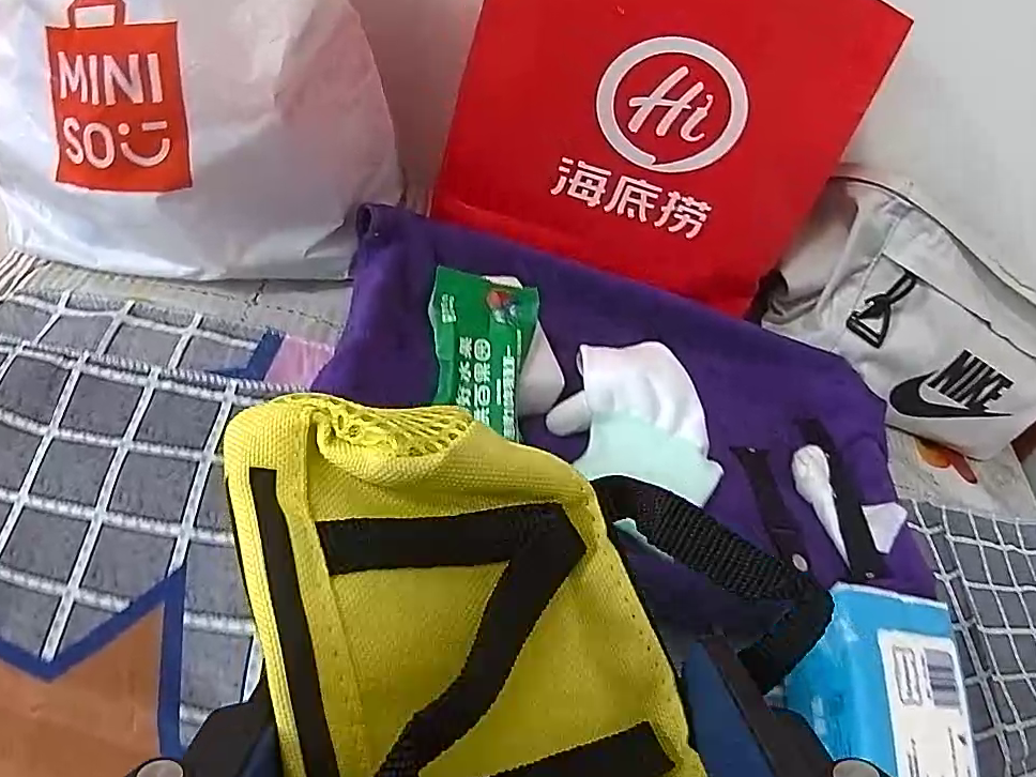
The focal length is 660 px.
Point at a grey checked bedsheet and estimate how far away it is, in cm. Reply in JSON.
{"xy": [37, 470], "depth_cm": 25.0}
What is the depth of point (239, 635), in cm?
24.0
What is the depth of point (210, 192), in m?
0.274
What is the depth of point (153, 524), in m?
0.256
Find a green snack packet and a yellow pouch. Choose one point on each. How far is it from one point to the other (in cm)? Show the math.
Green snack packet: pixel (484, 324), depth: about 31.8 cm
Yellow pouch: pixel (496, 774), depth: about 10.6 cm
Offset across the image: about 12.7 cm
Depth offset = 31.8 - 10.6 = 21.2 cm
Distance = sqrt(offset across the image^2 + depth offset^2) = sqrt(12.7^2 + 21.2^2) = 24.7 cm
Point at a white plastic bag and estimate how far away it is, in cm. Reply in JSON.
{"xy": [186, 97], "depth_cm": 22.7}
